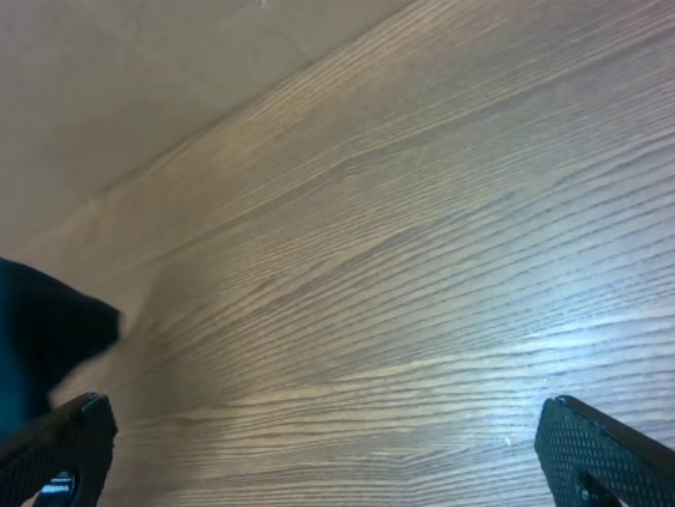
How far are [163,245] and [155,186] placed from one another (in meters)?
0.104

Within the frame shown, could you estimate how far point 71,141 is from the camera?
626 mm

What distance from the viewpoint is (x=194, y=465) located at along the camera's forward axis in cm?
49.5

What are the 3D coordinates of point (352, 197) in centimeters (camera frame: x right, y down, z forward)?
(1.5, -5.8, 47.7)

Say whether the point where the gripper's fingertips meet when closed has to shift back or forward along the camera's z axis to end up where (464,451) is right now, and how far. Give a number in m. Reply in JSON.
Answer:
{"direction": "forward", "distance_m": 0.265}

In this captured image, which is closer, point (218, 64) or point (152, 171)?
point (218, 64)

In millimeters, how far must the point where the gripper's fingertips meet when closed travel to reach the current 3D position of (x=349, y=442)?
343

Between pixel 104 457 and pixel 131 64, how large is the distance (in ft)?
1.772

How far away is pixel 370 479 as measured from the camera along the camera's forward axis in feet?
1.285

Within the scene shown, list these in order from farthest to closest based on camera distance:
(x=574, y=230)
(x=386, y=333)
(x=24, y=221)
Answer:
(x=24, y=221)
(x=386, y=333)
(x=574, y=230)

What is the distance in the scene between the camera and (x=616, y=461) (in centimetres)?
7.2

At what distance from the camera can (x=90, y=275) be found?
69.9 centimetres

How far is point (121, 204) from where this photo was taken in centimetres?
70.3

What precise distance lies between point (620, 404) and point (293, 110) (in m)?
0.444

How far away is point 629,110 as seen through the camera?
360 mm

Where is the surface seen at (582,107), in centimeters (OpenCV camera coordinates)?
(20.2, -12.0, 37.9)

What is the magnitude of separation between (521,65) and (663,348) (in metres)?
0.263

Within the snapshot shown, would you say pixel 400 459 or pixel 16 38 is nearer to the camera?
pixel 400 459

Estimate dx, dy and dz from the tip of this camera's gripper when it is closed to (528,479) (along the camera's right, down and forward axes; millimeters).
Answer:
(141, 129, 238)

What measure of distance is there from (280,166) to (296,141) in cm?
3.5

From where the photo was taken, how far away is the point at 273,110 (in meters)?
0.574

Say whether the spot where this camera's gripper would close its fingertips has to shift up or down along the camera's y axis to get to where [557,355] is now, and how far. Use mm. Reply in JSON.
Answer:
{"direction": "down", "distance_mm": 41}

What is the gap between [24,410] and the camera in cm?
33.1

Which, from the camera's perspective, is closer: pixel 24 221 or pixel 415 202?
pixel 415 202

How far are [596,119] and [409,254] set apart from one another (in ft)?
0.617

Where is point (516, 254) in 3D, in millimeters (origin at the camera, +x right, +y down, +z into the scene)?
(147, 0, 377)

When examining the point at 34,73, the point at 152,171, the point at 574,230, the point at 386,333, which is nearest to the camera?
the point at 574,230
